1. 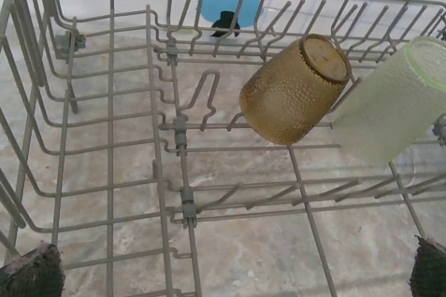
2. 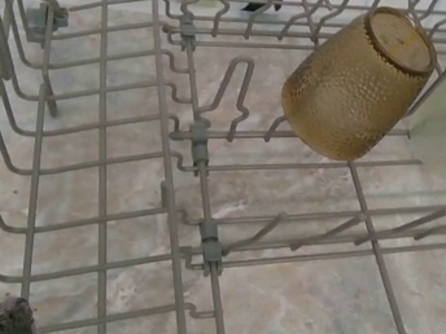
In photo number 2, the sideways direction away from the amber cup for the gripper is left.
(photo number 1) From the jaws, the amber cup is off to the right as seen in the photo.
